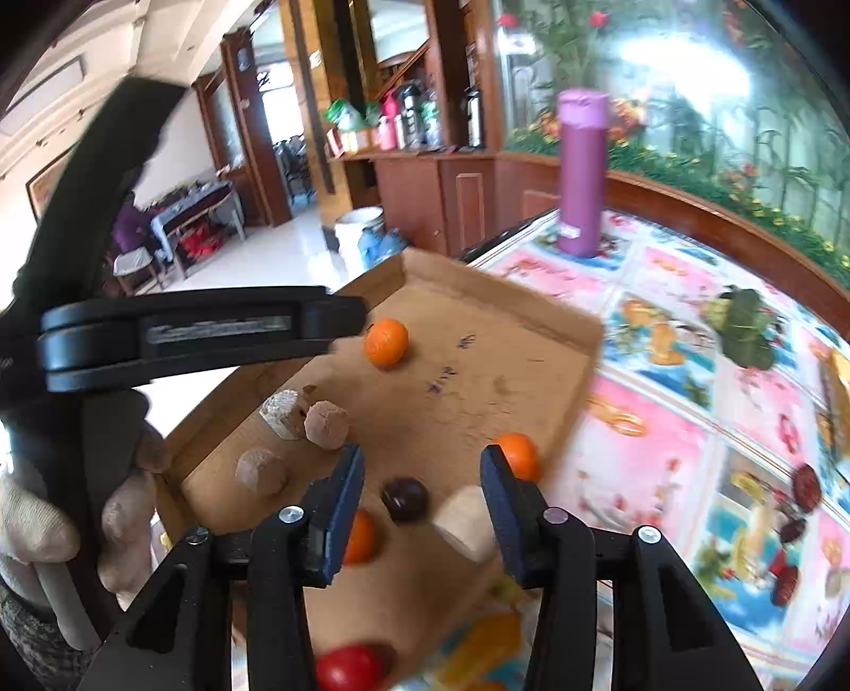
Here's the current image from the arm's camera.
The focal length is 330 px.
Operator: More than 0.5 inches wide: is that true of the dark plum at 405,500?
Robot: yes
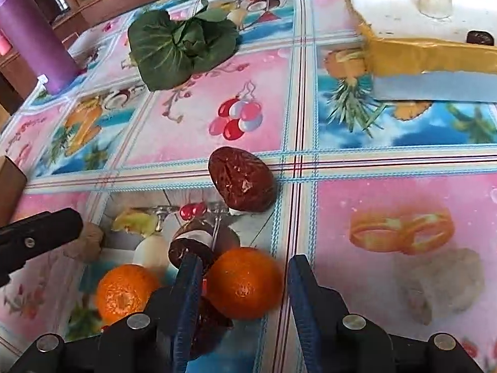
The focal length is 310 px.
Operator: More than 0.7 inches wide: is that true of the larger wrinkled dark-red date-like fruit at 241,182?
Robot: yes
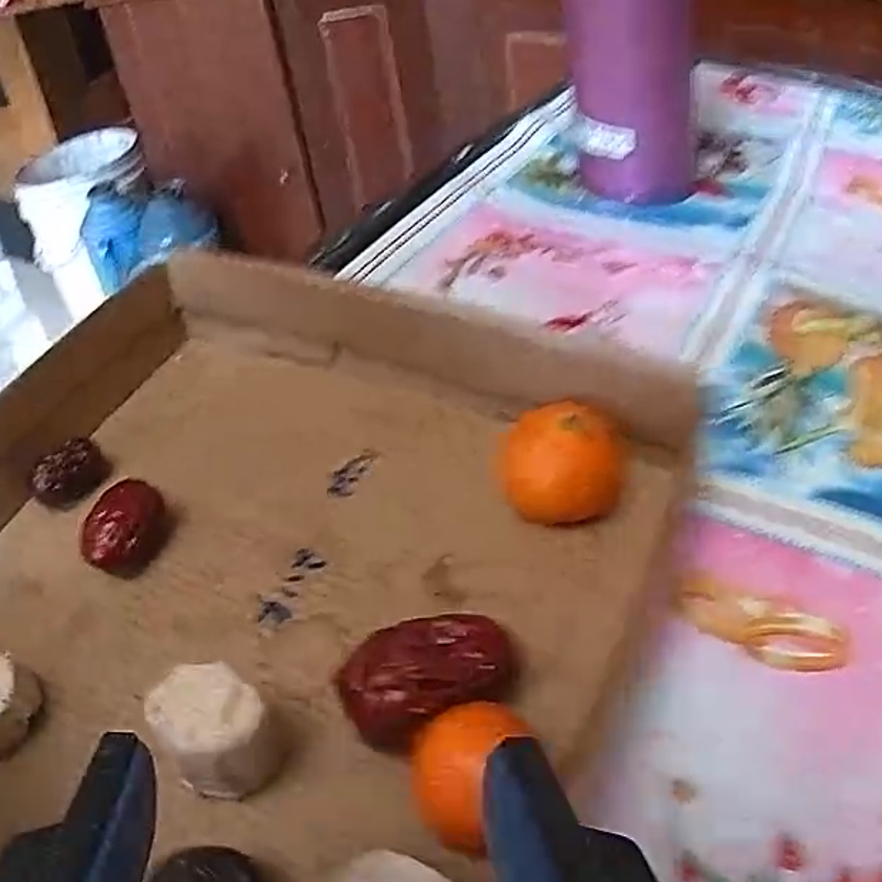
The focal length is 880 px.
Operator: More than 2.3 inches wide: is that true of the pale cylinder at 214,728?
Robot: no
